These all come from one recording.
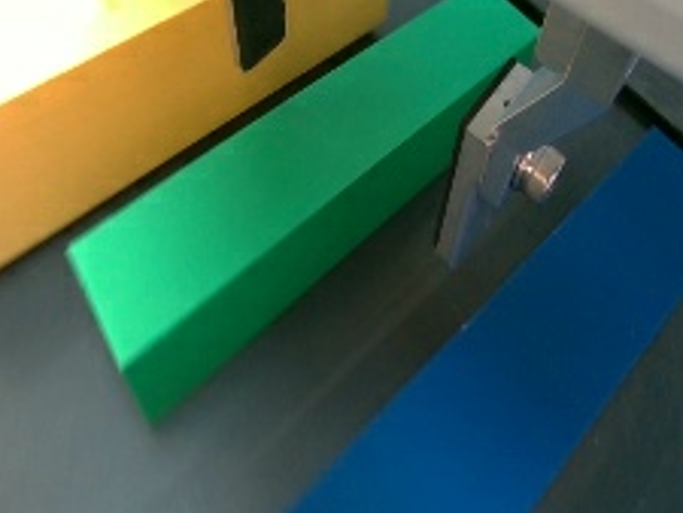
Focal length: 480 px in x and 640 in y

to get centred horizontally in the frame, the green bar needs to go right.
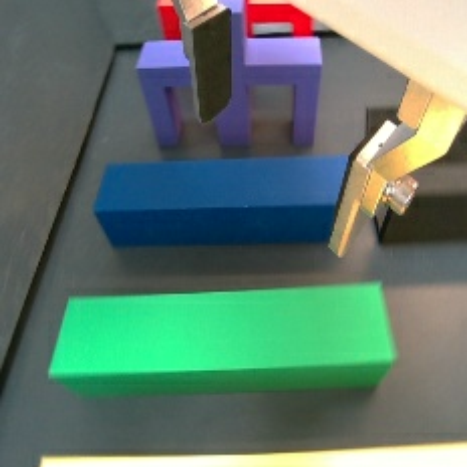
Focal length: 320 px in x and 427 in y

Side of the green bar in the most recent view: right.
